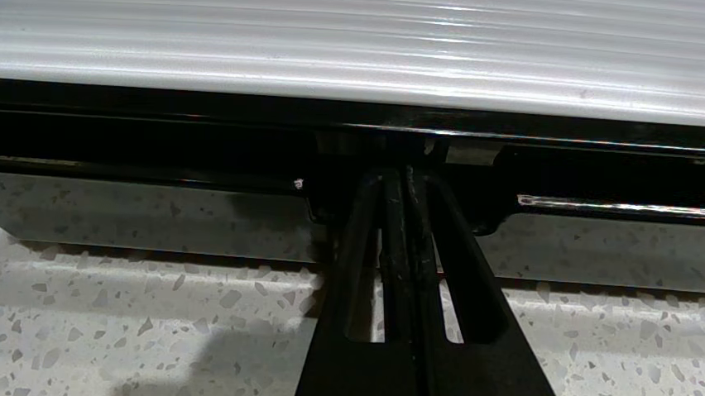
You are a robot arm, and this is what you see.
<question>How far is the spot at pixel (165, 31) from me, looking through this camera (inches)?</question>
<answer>4.6 inches</answer>
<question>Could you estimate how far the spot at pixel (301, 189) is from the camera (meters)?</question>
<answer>0.120 meters</answer>
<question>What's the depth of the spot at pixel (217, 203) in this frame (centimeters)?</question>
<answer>12.3 centimeters</answer>
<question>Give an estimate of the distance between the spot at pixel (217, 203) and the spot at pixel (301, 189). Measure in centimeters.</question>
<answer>2.0 centimeters</answer>
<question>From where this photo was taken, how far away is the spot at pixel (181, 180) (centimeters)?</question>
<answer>11.7 centimeters</answer>
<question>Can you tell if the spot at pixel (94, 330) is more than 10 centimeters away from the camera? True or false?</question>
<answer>True</answer>
